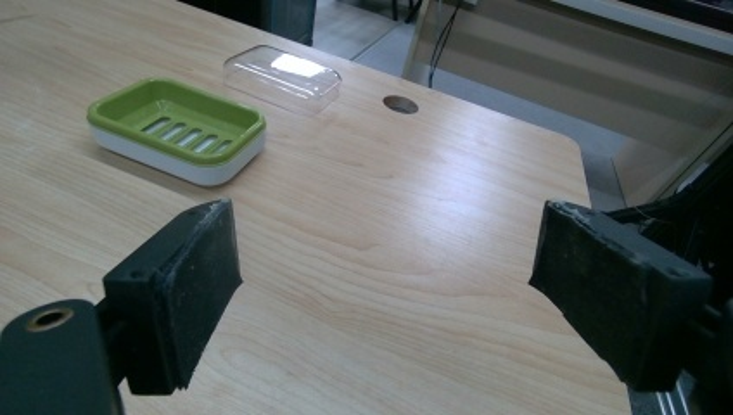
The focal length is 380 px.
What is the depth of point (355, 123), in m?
0.44
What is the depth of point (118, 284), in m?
0.06
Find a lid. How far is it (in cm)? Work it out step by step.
Pixel: (279, 76)
Endpoints: (230, 59), (334, 98)
Apparent size = √((334 − 230)² + (98 − 59)²) = 111 px
Real size ≈ 13.0 cm
Depth = focal length × real size / apparent size = 380 × 13.0 / 111 = 44.5 cm
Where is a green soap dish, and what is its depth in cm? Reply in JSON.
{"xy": [166, 125], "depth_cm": 35.3}
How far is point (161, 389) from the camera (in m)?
0.07
